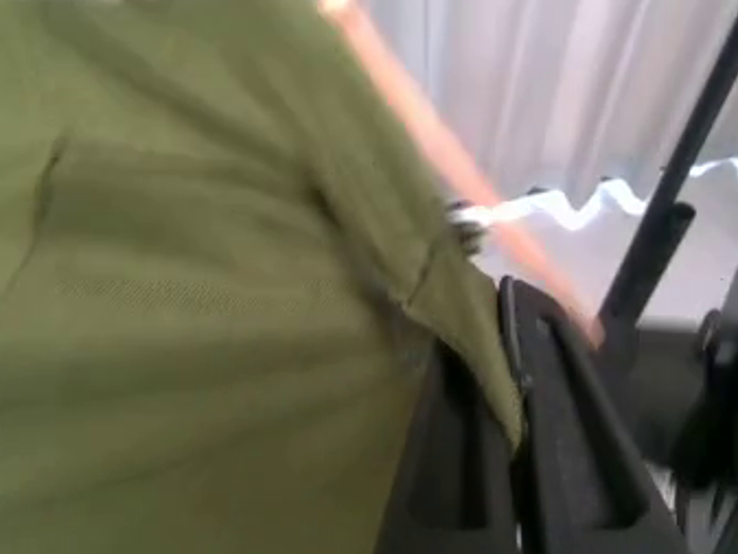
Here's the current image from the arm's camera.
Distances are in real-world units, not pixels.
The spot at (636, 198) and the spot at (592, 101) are 389 mm apart.
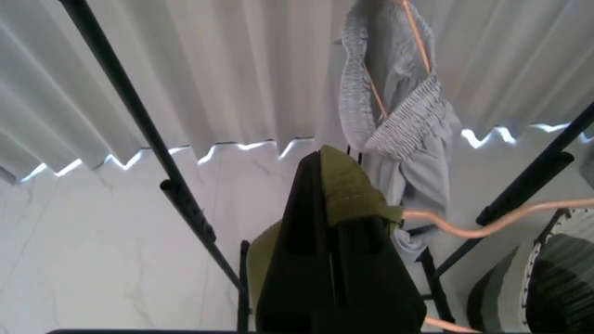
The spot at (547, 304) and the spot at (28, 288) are 1929 mm apart.
